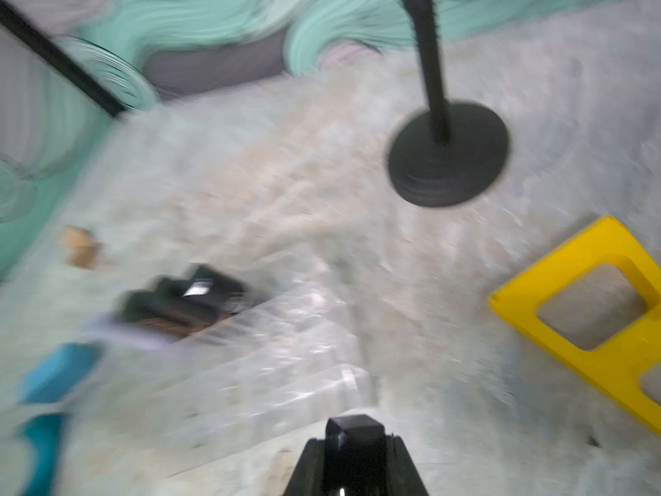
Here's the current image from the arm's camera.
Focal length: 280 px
Input: Quick one: depth of the surface at (405, 427)?
Options: 7.0 in | 10.3 in
Output: 7.0 in
Input: Of the surface at (78, 215) and the surface at (616, 282), which has the smaller depth?
Options: the surface at (616, 282) | the surface at (78, 215)
Output: the surface at (616, 282)
Input: What's the distance from my viewpoint to the surface at (452, 179)?
Options: 4.0 in | 1.9 in | 8.3 in
Output: 8.3 in
Input: between the surface at (405, 264) and the surface at (304, 158) which is further from camera
Options: the surface at (405, 264) | the surface at (304, 158)
Output: the surface at (304, 158)
Input: Depth to the surface at (445, 130), please.
Options: 8.6 in | 14.2 in
Output: 8.6 in
Input: What distance separates the surface at (405, 264) from the surface at (78, 215)?
Options: 18.5 in | 10.2 in | 5.6 in
Output: 18.5 in
